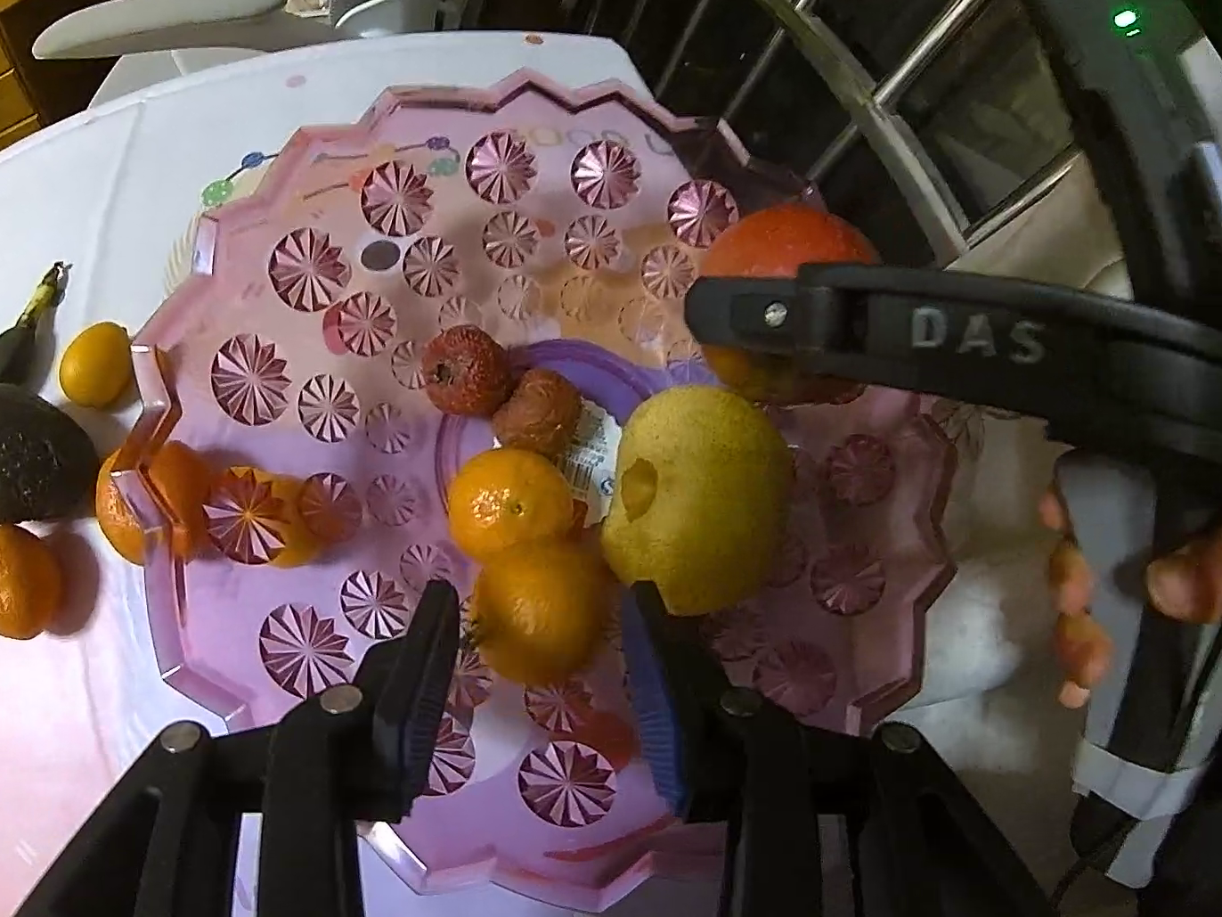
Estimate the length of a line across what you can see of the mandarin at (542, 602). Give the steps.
Actual size ≈ 4.4 cm
Edge pixels: (525, 541), (565, 680)
Size in the image = √((565 − 525)² + (680 − 541)²) = 145 px
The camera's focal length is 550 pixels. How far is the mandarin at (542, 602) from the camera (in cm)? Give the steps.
Depth = focal length × actual size ÷ size in the image = 550 × 4.4 ÷ 145 = 16.7 cm
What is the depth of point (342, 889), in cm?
4.4
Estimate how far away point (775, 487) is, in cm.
14.9
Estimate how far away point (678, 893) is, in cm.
17.5
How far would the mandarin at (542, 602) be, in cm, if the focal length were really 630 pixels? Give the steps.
Depth = focal length × actual size ÷ size in the image = 630 × 4.4 ÷ 145 = 19.1 cm
